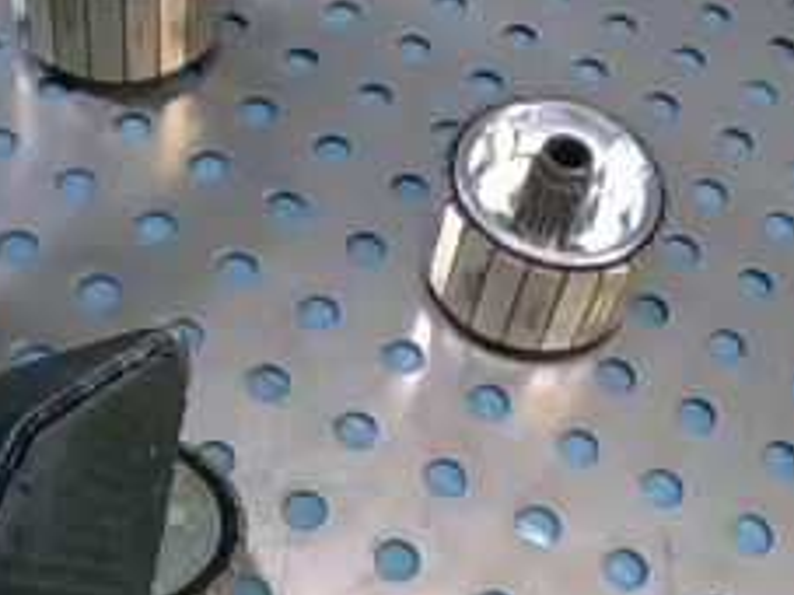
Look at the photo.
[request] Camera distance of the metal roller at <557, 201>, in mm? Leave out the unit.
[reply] 208
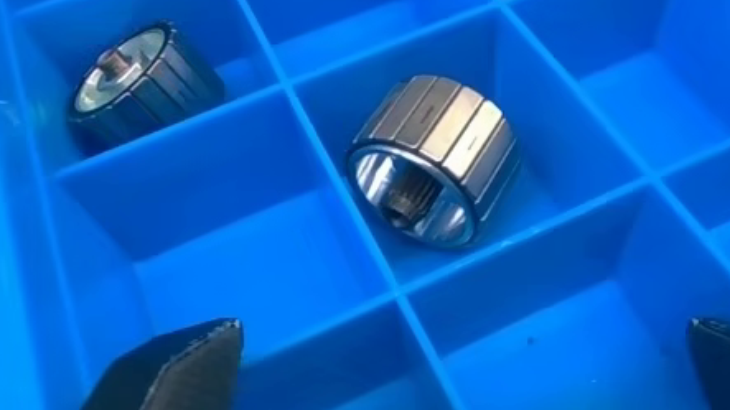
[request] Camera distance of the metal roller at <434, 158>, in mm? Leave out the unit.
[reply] 132
